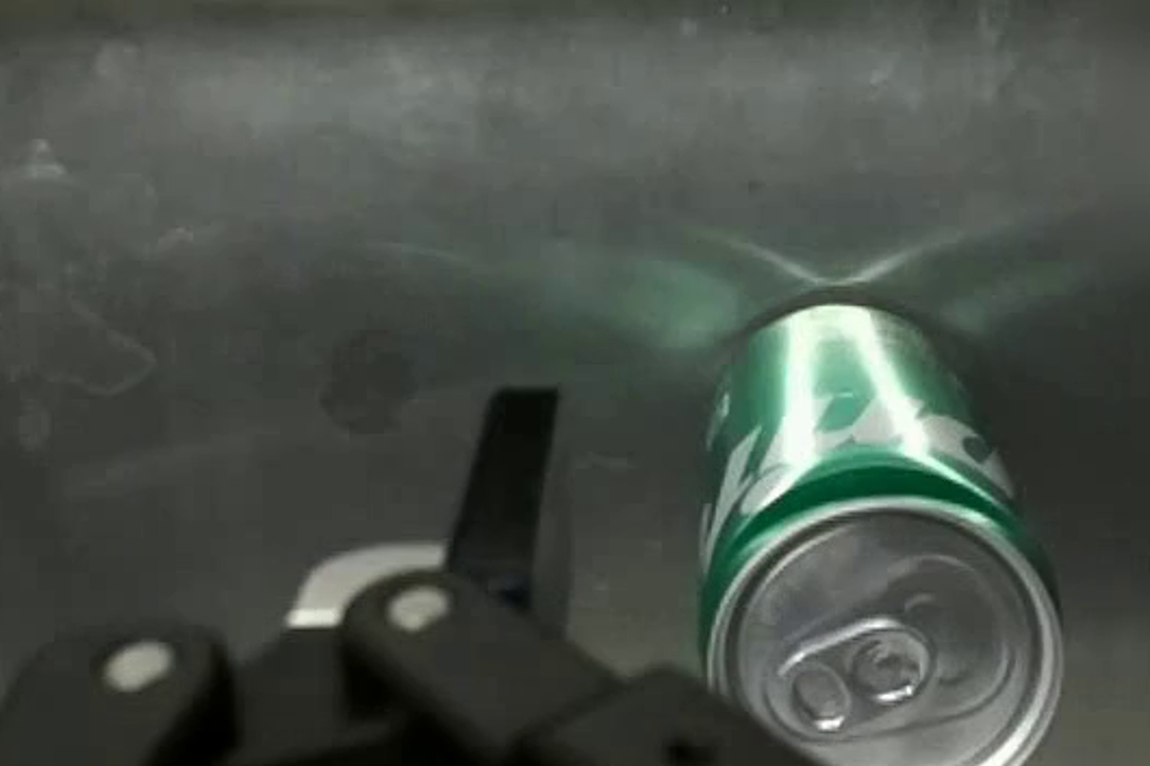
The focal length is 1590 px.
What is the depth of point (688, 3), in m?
0.31
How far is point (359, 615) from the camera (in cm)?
11.4
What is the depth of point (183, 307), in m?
0.32
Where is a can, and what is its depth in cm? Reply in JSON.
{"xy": [877, 584], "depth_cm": 25.0}
